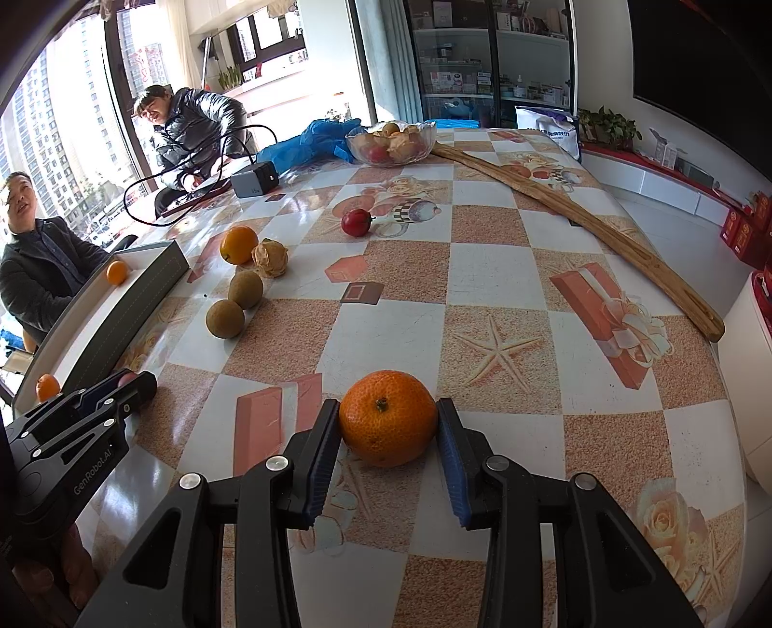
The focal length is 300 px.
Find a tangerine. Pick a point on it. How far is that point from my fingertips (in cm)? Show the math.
Where the fingertips would meet: pixel (391, 411), depth ≈ 12.9 cm
Tangerine: pixel (389, 418), depth ≈ 9.9 cm
Ahead = object depth − fingertip depth = 9.9 − 12.9 = -3.0 cm
Right of the fingertips ≈ -0.1 cm
Down from the fingertips ≈ -0.6 cm
Distance = √(ahead² + right² + down²) = √((-3.0)² + (-0.1)² + (-0.6)²) = 3.1 cm
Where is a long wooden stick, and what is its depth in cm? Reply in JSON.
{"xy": [578, 217], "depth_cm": 20.5}
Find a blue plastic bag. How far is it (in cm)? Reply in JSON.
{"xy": [309, 139], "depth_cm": 37.7}
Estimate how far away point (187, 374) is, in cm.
16.4
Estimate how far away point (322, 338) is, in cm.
16.9
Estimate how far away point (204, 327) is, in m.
0.192
